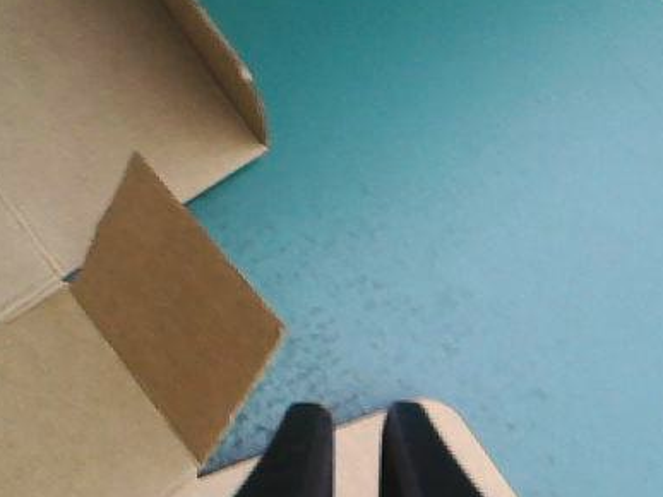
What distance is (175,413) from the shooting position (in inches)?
12.84

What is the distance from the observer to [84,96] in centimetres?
36.5

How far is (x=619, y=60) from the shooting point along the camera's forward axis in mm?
450

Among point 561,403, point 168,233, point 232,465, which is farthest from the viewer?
point 561,403

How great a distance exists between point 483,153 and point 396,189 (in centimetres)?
5.1

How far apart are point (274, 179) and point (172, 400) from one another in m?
0.111

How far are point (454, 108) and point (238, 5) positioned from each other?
0.376ft

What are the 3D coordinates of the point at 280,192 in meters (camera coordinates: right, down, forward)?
(-0.023, -0.025, 0.378)

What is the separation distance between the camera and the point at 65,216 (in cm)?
34.9

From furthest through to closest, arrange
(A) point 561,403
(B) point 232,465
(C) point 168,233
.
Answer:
(A) point 561,403 > (B) point 232,465 > (C) point 168,233

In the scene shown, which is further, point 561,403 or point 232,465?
point 561,403

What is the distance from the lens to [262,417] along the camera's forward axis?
0.349m

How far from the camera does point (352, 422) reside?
35.7 centimetres

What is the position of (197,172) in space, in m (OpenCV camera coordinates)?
(-0.058, -0.033, 0.369)

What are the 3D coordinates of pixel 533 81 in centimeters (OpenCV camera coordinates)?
(10.3, -8.6, 43.2)

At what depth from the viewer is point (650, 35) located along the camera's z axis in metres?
0.460

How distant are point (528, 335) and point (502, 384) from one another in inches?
1.08

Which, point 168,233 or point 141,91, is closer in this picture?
point 168,233

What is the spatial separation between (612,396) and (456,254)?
9.8 centimetres

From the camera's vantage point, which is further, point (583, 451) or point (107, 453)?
point (583, 451)

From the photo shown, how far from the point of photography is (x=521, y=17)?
0.440 m

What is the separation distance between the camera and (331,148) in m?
0.391

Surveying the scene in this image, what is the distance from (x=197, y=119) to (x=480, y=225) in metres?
0.140
